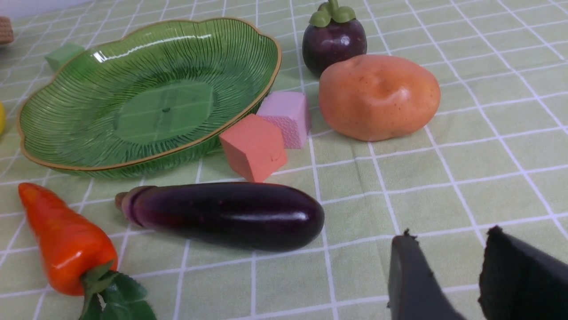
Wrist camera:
Depth to the eggplant @ <222, 214>, please.
249 mm.
